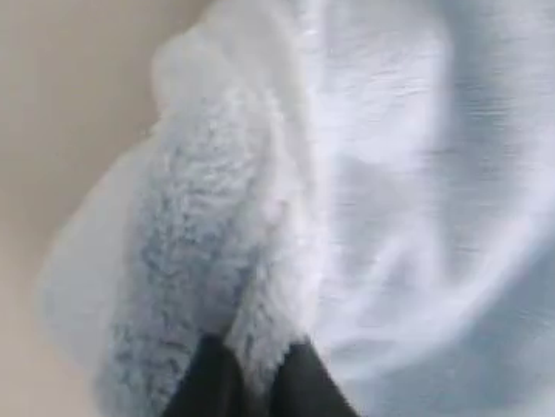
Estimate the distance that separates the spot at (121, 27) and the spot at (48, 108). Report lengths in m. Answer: 0.043
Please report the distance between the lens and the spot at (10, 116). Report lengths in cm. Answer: 27.7
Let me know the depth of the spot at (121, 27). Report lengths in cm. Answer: 29.3
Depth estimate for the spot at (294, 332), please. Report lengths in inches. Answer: 4.5
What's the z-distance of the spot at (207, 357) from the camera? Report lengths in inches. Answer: 4.2
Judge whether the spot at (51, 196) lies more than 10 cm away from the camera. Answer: Yes.
